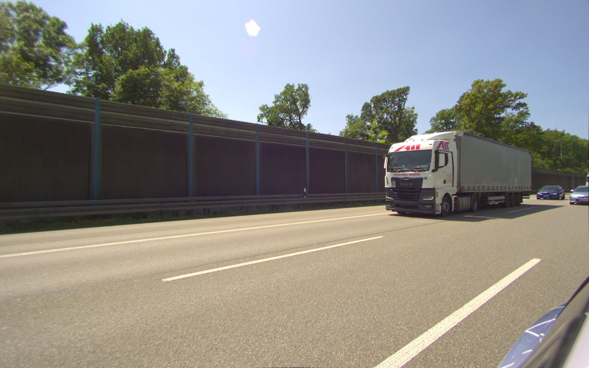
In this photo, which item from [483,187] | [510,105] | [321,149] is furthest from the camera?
[510,105]

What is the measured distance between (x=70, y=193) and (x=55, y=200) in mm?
496

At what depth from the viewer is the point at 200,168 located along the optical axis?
606 inches

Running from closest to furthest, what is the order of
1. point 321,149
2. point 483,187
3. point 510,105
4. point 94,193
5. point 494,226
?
1. point 494,226
2. point 94,193
3. point 483,187
4. point 321,149
5. point 510,105

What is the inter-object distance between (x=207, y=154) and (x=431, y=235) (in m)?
11.2

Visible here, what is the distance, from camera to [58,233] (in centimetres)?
901

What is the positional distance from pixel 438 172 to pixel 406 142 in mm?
2087

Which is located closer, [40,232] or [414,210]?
[40,232]

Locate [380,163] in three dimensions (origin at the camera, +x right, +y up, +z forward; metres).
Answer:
(7.60, 1.38, 25.71)

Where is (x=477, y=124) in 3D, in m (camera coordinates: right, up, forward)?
(39.34, 11.32, 64.13)

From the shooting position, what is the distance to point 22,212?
9977 mm

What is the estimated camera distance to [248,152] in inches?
681

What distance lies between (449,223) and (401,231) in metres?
3.37

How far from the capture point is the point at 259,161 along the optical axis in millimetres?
17883

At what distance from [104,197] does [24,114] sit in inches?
154

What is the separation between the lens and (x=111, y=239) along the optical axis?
8.10 m

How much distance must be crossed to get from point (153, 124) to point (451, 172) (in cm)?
1394

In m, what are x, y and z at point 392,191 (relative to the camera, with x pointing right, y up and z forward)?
(4.91, -0.51, 14.65)

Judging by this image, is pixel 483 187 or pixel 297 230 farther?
pixel 483 187

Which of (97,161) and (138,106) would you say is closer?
(97,161)

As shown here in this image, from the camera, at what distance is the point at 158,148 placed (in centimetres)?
1411

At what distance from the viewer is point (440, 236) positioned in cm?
856

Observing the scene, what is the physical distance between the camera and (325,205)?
1972 centimetres
